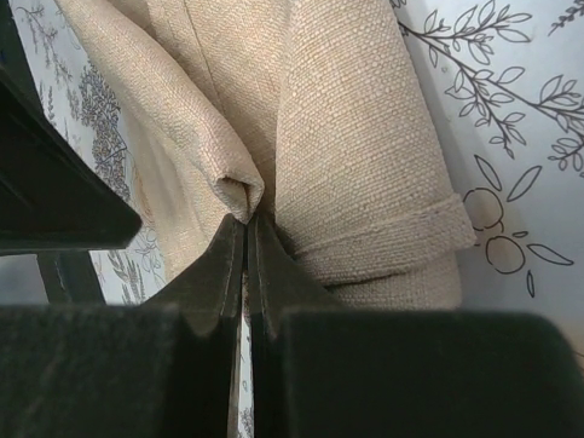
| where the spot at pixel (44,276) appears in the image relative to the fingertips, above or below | Below |
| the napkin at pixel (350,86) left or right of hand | Right |
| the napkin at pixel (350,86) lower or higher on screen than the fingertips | Higher |
